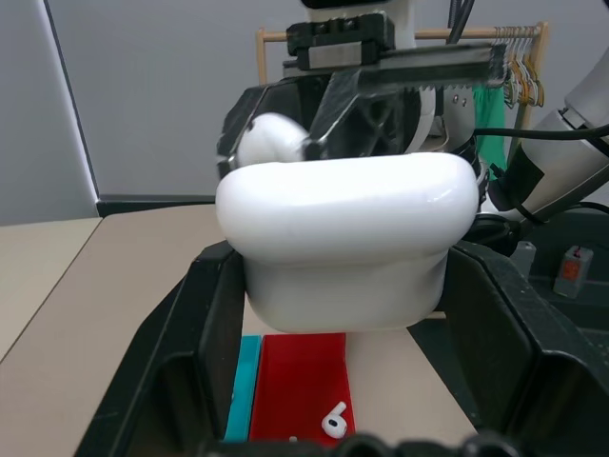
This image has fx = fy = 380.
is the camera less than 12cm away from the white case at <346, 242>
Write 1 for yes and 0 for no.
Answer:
1
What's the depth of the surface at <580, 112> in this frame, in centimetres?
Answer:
28.5cm, roughly.
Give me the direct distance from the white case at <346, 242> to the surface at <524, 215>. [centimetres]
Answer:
About 32.2cm.
